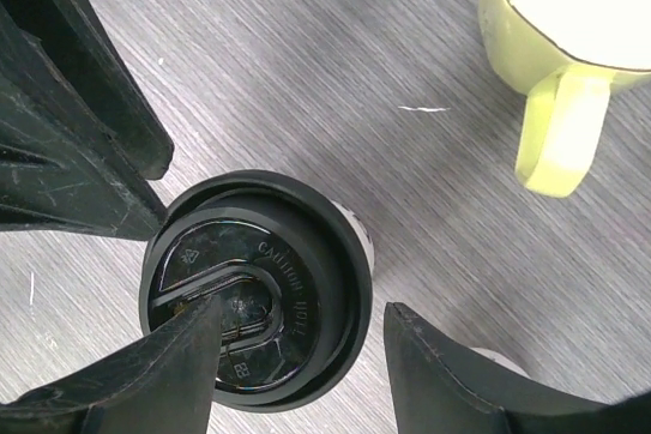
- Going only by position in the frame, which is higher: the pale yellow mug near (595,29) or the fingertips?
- In the frame, the pale yellow mug near (595,29) appears higher than the fingertips.
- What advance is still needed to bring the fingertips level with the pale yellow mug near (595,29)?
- Close to 1.9 inches.
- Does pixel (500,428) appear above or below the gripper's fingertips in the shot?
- In the shot, pixel (500,428) is below the gripper's fingertips.
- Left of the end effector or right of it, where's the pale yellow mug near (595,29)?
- Right, no doubt.
